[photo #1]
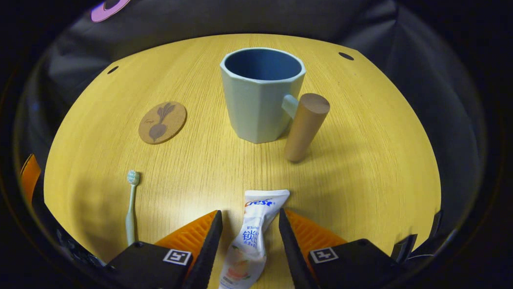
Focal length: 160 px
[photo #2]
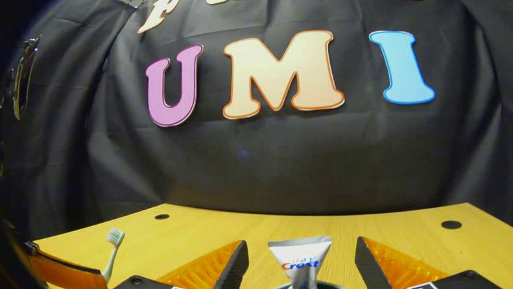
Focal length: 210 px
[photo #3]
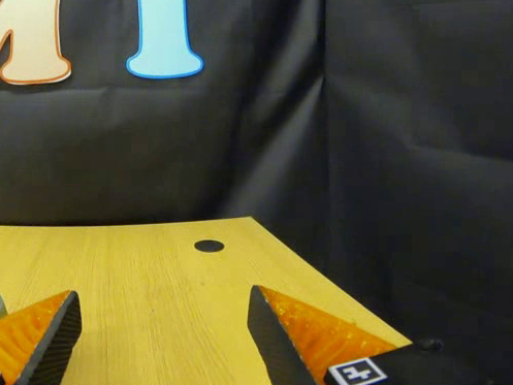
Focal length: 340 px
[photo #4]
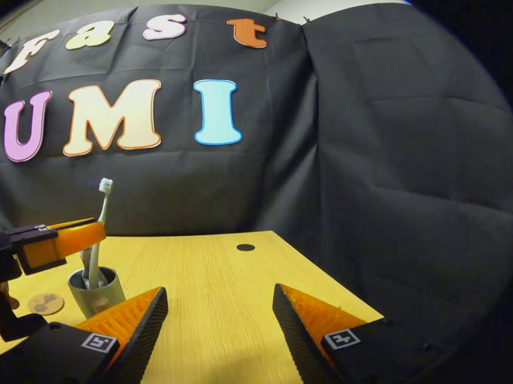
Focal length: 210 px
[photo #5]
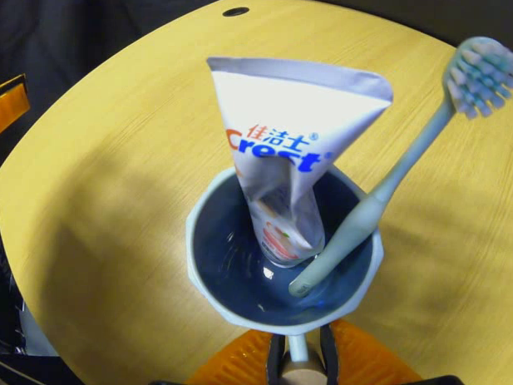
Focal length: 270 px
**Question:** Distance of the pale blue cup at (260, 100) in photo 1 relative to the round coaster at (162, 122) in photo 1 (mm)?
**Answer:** Around 158 millimeters.

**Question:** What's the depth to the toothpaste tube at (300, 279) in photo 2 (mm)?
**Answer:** The camera is 121 millimeters from the toothpaste tube at (300, 279) in photo 2.

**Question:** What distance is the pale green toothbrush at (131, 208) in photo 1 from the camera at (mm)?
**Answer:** 130 millimeters.

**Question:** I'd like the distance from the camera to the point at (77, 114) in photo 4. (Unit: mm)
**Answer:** About 495 millimeters.

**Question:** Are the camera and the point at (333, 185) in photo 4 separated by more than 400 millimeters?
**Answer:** yes

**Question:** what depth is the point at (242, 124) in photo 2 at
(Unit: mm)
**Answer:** 645 millimeters, roughly.

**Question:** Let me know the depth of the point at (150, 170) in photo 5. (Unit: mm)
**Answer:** Looks like 273 millimeters.

